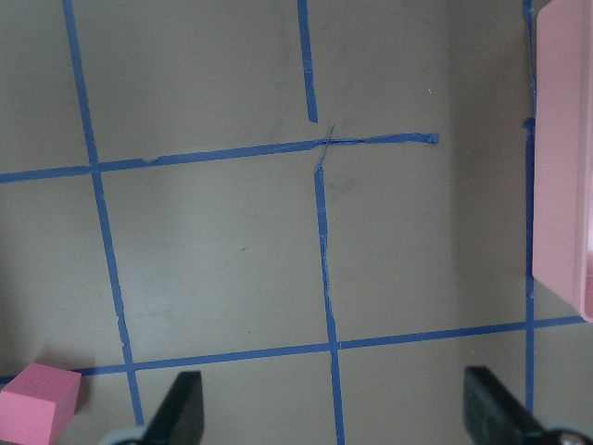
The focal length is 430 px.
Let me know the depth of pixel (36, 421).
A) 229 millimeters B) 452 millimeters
B)
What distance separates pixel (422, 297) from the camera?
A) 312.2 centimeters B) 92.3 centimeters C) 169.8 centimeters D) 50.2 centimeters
D)
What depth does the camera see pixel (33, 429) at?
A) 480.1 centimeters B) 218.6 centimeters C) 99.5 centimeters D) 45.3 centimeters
D)
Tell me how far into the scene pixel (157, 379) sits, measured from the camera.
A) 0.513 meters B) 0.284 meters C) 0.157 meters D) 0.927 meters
A)
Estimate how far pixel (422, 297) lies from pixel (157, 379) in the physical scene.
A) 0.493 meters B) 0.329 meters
B)
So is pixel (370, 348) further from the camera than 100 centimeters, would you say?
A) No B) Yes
A)
